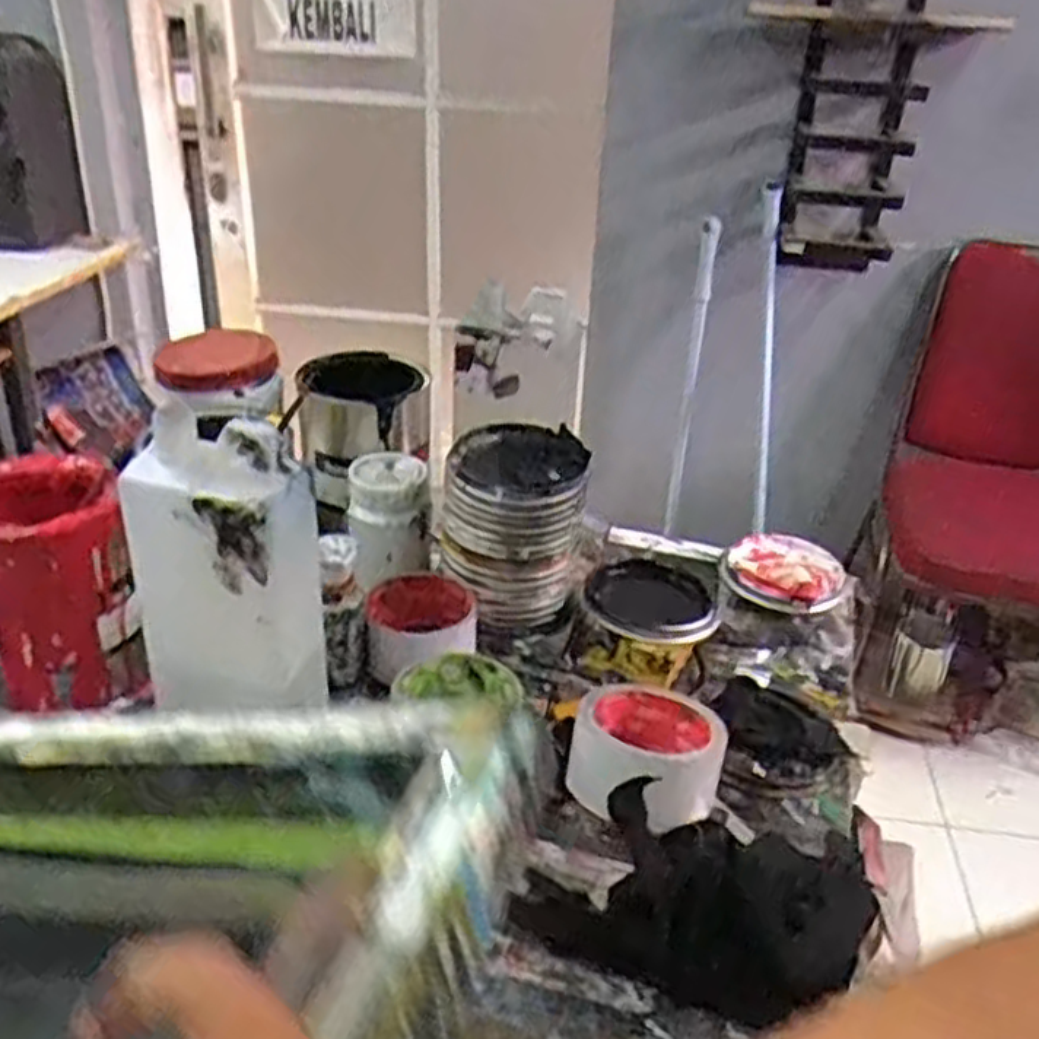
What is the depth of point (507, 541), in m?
0.707
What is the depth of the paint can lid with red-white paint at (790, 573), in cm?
87.6
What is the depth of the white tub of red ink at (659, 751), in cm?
64.0
